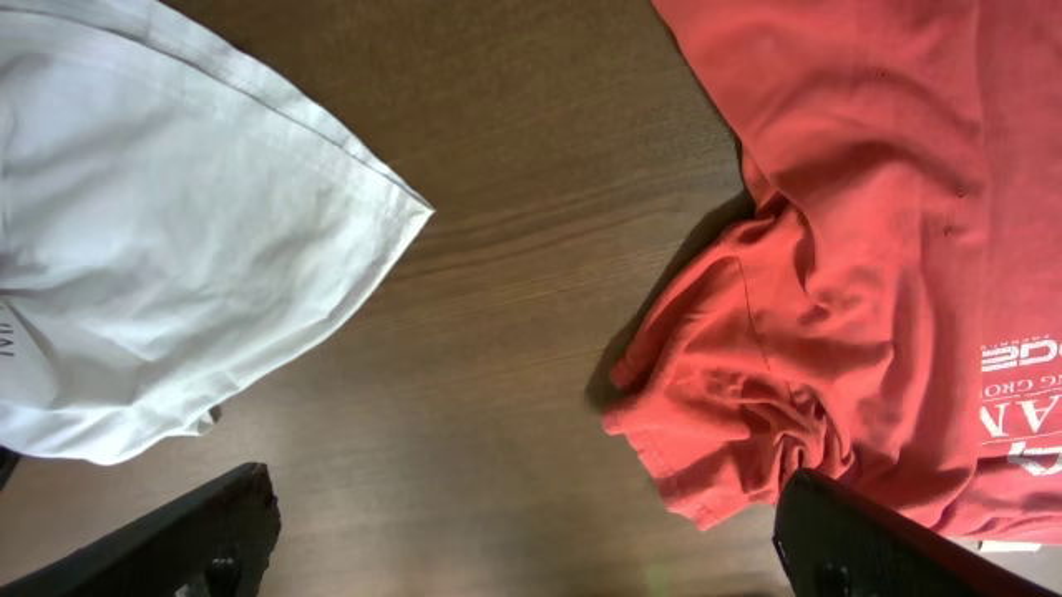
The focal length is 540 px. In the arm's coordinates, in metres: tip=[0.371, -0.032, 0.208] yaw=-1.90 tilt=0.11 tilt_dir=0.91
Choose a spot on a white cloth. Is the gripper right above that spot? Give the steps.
White cloth: at (211, 223)
Where the gripper would land: (569, 209)
Gap right in the picture ≈ -0.217 m
Gap up in the picture ≈ -0.015 m
Picture right, in the arm's axes = (cos(yaw), sin(yaw)) = (cos(-1.90), sin(-1.90)) = (-0.323, -0.946)
Picture up, in the arm's axes = (-sin(yaw), cos(yaw)) = (0.946, -0.323)
Move = gap right · picture right + gap up · picture up = -0.217 · (-0.323, -0.946) + (-0.015) · (0.946, -0.323) = (0.056, 0.210) m
New position = tip + move = (0.371, -0.032) + (0.056, 0.210) = (0.427, 0.178) m
Distance to move = √(0.056² + 0.210²) = 0.217 m
Lined up (within 0.02 m)? 0.217 ≥ 0.02, so no
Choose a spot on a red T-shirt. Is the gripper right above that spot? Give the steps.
Red T-shirt: at (842, 350)
Where the gripper would land: (569, 209)
Gap right in the picture ≈ 0.156 m
Gap up in the picture ≈ -0.073 m
Picture right, in the arm's axes = (cos(yaw), sin(yaw)) = (cos(-1.90), sin(-1.90)) = (-0.323, -0.946)
Picture up, in the arm's axes = (-sin(yaw), cos(yaw)) = (0.946, -0.323)
Move = gap right · picture right + gap up · picture up = 0.156 · (-0.323, -0.946) + (-0.073) · (0.946, -0.323) = (-0.119, -0.124) m
New position = tip + move = (0.371, -0.032) + (-0.119, -0.124) = (0.252, -0.156) m
Distance to move = √((-0.119)² + (-0.124)²) = 0.172 m
Lined up (within 0.02 m)? 0.172 ≥ 0.02, so no
